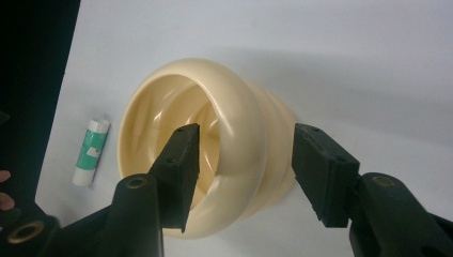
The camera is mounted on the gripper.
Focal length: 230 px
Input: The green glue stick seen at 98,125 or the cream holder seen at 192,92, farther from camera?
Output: The green glue stick.
